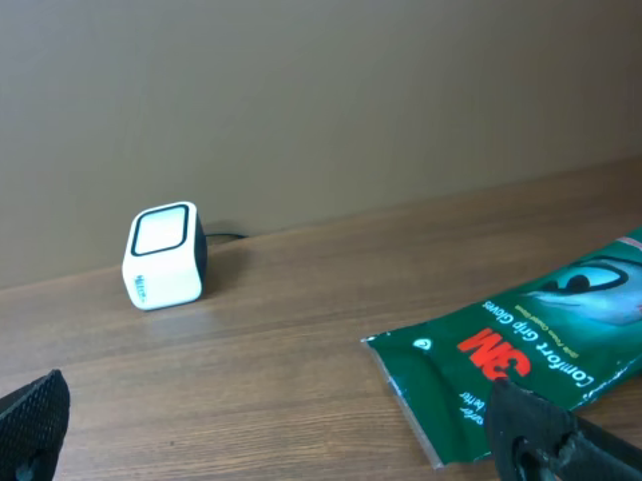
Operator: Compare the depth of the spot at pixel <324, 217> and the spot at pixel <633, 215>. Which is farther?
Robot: The spot at pixel <324, 217> is the more distant one.
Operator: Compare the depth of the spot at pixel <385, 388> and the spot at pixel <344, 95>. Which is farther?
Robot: The spot at pixel <344, 95> is the more distant one.
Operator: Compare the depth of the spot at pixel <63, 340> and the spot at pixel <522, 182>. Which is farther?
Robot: The spot at pixel <522, 182> is the more distant one.
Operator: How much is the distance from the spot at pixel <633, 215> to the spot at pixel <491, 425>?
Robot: My estimate is 0.505 m.
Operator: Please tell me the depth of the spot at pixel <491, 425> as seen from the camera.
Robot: Roughly 0.097 m from the viewpoint.
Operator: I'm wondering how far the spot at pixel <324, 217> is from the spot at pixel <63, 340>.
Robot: I'd say 0.373 m.
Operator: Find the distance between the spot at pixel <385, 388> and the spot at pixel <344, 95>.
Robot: It comes to 0.370 m.
